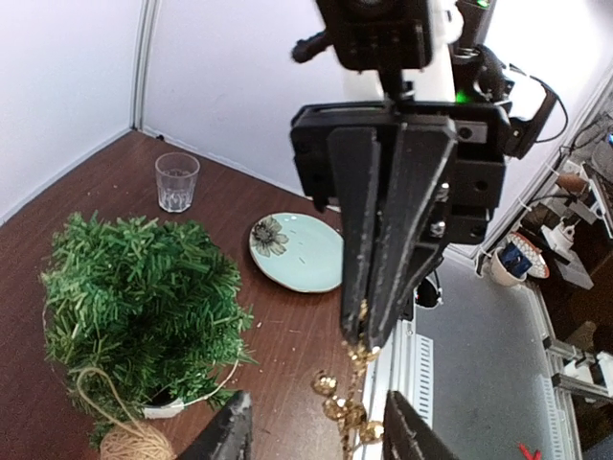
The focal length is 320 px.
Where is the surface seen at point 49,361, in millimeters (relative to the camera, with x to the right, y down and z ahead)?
(-353, 162, 307)

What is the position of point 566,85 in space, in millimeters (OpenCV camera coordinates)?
(543, -332, 493)

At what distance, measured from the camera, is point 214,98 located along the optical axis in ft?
2.308

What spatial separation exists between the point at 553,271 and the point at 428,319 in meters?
1.035

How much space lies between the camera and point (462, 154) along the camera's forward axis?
13.2 cm

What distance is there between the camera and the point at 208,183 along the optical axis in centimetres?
67.9

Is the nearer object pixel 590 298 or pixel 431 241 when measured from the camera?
pixel 431 241

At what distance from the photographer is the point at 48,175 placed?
523 millimetres

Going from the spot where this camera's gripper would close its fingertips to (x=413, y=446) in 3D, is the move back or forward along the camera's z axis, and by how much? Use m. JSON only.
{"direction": "back", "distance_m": 0.031}

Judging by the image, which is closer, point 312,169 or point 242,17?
point 312,169

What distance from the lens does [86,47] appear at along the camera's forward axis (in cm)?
46.8

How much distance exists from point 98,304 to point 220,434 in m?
0.131

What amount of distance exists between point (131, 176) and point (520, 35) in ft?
2.840

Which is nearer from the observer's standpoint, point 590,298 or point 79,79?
point 79,79

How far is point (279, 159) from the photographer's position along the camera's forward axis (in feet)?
2.514

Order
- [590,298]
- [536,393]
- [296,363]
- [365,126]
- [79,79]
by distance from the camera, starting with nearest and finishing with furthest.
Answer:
1. [365,126]
2. [296,363]
3. [79,79]
4. [536,393]
5. [590,298]

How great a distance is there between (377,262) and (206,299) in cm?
17.9

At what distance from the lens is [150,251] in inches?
7.27

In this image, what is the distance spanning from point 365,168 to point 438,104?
0.168 feet

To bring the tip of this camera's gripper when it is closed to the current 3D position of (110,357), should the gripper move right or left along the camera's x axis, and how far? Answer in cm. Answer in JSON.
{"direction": "left", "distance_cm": 12.9}

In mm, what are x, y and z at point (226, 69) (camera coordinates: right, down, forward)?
(-203, -393, 654)

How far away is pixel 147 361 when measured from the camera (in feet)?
0.638

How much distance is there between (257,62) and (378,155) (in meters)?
0.651

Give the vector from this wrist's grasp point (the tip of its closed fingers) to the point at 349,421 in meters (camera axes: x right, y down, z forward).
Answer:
(0.010, 0.006, 0.000)

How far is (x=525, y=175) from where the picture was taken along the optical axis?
0.656 metres

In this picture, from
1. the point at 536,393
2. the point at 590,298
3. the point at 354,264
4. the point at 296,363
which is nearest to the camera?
the point at 354,264

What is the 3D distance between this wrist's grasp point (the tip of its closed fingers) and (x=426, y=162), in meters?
0.090
